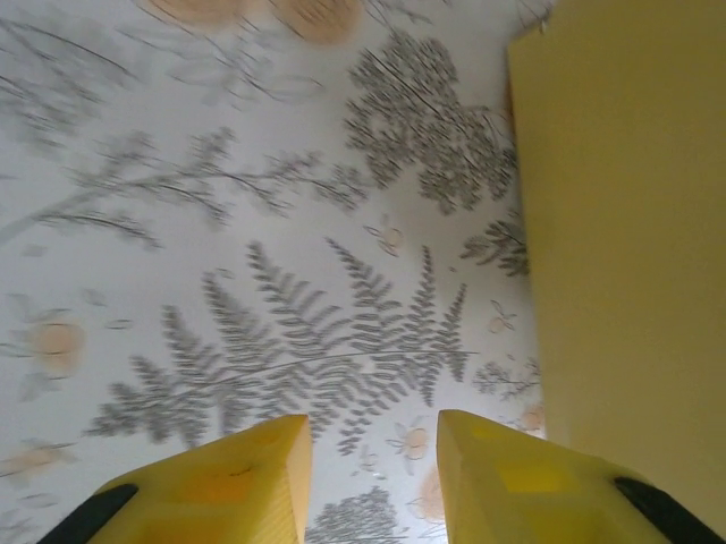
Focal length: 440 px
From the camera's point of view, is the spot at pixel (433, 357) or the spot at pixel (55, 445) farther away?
the spot at pixel (433, 357)

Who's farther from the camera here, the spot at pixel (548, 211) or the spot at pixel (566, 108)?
the spot at pixel (548, 211)

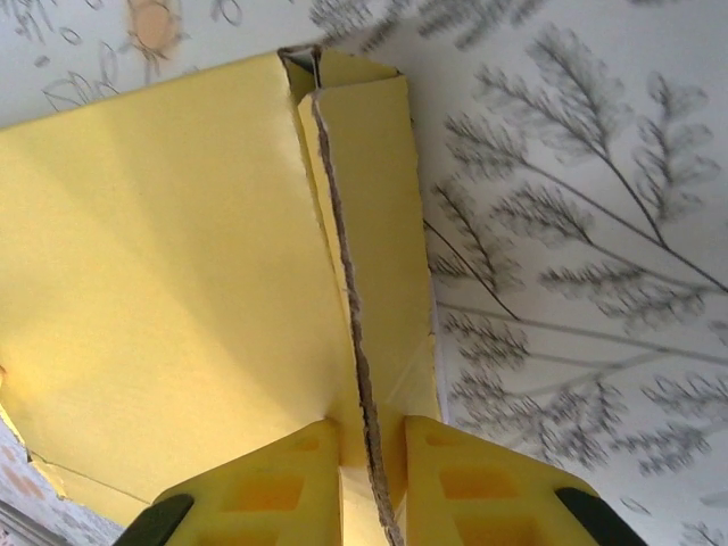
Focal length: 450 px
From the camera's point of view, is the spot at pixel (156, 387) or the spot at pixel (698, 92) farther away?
the spot at pixel (156, 387)

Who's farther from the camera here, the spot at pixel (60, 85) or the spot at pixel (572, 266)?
the spot at pixel (60, 85)

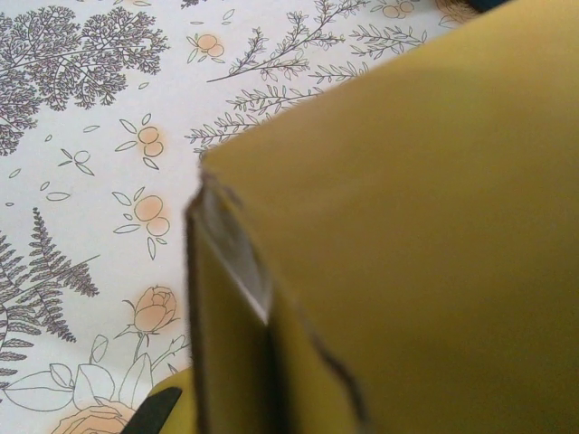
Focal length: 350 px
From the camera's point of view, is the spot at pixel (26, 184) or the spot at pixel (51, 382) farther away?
the spot at pixel (26, 184)

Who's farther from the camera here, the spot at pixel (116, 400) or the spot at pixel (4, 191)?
the spot at pixel (4, 191)

